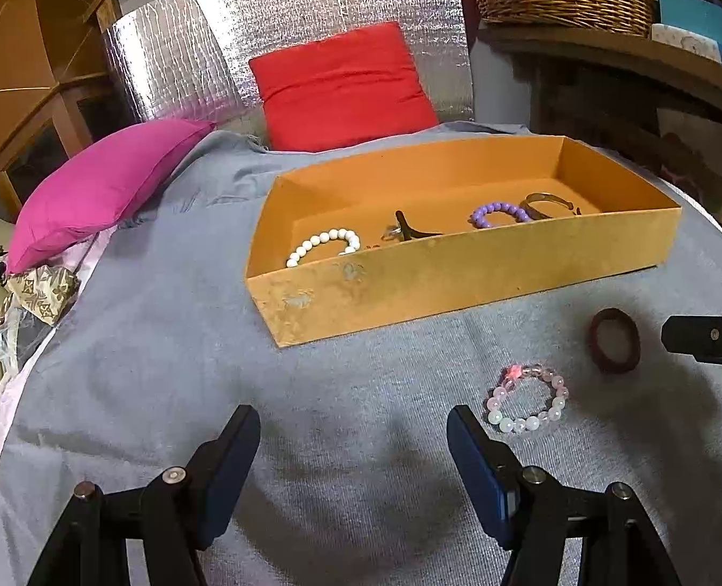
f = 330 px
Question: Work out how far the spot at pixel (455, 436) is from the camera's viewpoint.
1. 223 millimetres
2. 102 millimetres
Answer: 2. 102 millimetres

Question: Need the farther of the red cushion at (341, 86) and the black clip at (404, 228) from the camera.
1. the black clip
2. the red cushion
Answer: 2. the red cushion

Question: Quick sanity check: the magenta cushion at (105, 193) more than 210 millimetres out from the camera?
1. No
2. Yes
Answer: 2. Yes

